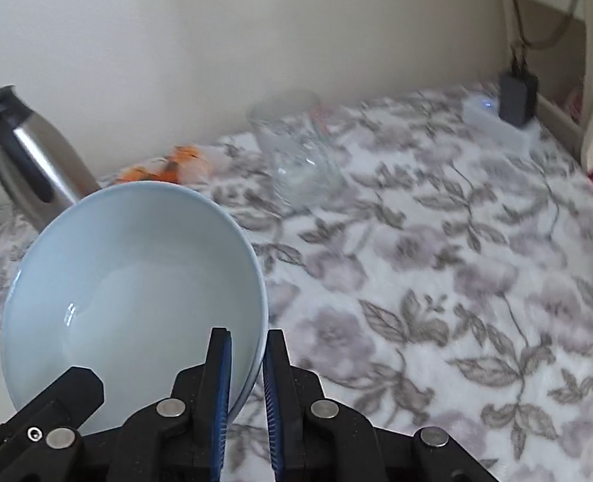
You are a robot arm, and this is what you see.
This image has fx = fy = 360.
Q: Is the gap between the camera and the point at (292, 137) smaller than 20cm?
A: nope
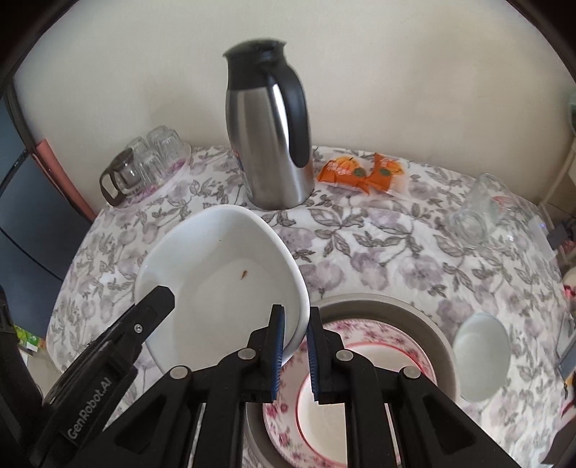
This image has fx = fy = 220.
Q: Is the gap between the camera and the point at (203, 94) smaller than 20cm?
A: nope
